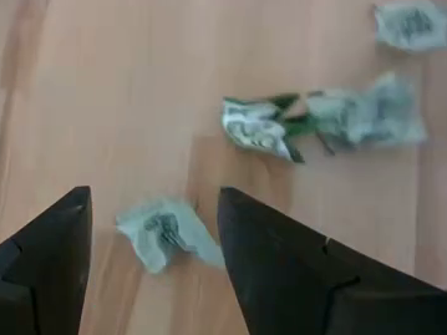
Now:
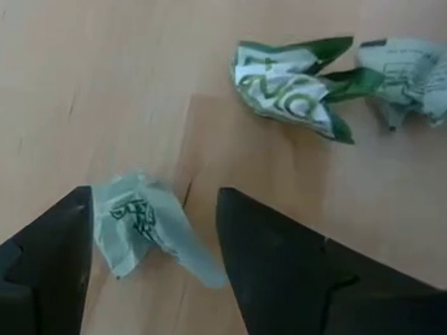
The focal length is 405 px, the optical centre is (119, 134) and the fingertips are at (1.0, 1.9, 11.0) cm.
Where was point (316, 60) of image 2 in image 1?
[277, 109]
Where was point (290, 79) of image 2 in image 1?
[260, 123]
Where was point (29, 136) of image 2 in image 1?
[71, 174]
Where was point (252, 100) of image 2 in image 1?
[236, 138]
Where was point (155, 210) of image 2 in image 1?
[175, 221]
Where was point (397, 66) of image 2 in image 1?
[331, 110]
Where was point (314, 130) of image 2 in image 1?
[279, 157]
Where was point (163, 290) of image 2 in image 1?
[186, 281]
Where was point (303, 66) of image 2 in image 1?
[267, 114]
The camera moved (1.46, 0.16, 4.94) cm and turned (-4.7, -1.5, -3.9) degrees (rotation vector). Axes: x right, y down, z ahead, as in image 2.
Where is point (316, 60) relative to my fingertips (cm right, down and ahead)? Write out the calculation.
Match in image 1: (277, 109)
Lens distortion: small
Corrected for the turn = (277, 109) rotated by (4.7, 1.5, 3.9) degrees = (293, 86)
Parallax in y = 86 - 60 = 26 px
Pixels from centre = 86 - 134 = -48 px
Depth = (focal length · move down - pixels from centre · move ahead) / parallax = (405 · 0.16 - (-48) · 4.94) / 26 = (64.8 - (-237.12)) / 26 = 301.92 / 26 = 11.6 cm
Right of the camera = (x - centre x) · depth / focal length = (316 - 119) · 11.6 / 405 = 5.6 cm
Down from the camera = (y - centre y) · depth / focal length = (60 - 134) · 11.6 / 405 = -2.1 cm
From the fingertips = (right, down, depth) - fingertips = (5.6, -2.1, 11.6) - (1.0, 1.9, 11.0) = (4.6, -4.0, 0.6) cm
Between the fingers? no
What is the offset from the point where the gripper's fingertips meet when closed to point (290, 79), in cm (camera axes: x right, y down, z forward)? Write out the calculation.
Match in image 1: (260, 123)
Lens distortion: small
Corrected for the turn = (260, 123) rotated by (4.7, 1.5, 3.9) degrees = (274, 100)
Parallax in y = 100 - 79 = 21 px
Pixels from centre = 100 - 134 = -34 px
Depth = (focal length · move down - pixels from centre · move ahead) / parallax = (405 · 0.16 - (-34) · 4.94) / 21 = (64.8 - (-167.96)) / 21 = 232.76 / 21 = 11.1 cm
Right of the camera = (x - centre x) · depth / focal length = (290 - 119) · 11.1 / 405 = 4.7 cm
Down from the camera = (y - centre y) · depth / focal length = (79 - 134) · 11.1 / 405 = -1.5 cm
From the fingertips = (right, down, depth) - fingertips = (4.7, -1.5, 11.1) - (1.0, 1.9, 11.0) = (3.7, -3.4, 0.1) cm
Between the fingers? no
